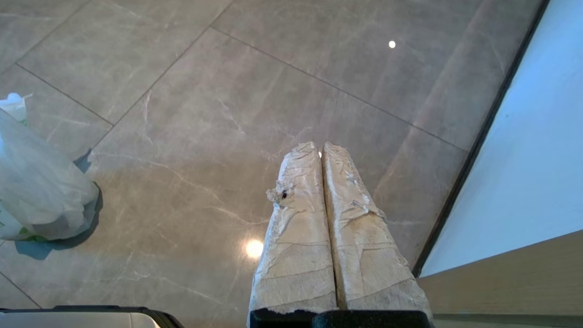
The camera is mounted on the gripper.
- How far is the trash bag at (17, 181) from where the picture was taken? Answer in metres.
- 0.579 metres
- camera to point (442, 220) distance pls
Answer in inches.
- 28.2 inches
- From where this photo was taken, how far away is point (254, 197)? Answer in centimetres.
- 77.2 centimetres
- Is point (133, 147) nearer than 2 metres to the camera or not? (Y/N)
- Y
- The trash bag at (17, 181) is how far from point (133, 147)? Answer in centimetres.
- 27.9 centimetres
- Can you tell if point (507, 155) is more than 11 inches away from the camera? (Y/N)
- Y
